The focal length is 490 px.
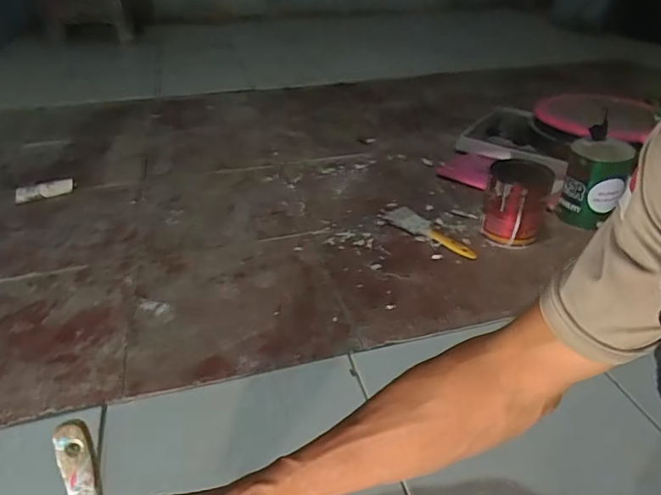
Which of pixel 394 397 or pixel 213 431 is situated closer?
pixel 394 397

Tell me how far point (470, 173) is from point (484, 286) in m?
0.382

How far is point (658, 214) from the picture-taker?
10.61 inches

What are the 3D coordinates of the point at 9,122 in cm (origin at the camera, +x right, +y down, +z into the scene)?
(-97.2, -37.9, 148.4)

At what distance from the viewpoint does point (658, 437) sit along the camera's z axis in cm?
53.1

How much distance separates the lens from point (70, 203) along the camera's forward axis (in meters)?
0.967

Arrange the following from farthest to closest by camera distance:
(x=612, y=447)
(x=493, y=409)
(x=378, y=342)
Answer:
(x=378, y=342) > (x=612, y=447) > (x=493, y=409)

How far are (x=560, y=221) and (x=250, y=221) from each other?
0.582 m

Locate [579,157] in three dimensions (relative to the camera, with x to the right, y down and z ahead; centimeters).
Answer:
(42.4, -15.4, 82.8)

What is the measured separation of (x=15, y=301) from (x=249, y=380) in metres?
0.404

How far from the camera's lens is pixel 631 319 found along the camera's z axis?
292 mm

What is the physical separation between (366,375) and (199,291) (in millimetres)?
289

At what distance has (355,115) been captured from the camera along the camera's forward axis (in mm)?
1435

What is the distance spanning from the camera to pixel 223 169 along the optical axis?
43.41 inches

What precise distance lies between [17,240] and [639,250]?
92.0 cm

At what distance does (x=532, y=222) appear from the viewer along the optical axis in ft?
2.693

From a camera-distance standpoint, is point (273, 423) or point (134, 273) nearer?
point (273, 423)

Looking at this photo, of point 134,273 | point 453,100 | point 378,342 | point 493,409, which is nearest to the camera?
point 493,409

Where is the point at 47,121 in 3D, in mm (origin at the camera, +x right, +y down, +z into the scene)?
(-854, -380, 1476)

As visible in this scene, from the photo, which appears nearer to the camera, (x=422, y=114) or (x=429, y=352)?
(x=429, y=352)

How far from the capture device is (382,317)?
702 mm

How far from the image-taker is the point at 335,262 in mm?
821

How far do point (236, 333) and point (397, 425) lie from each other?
346 mm
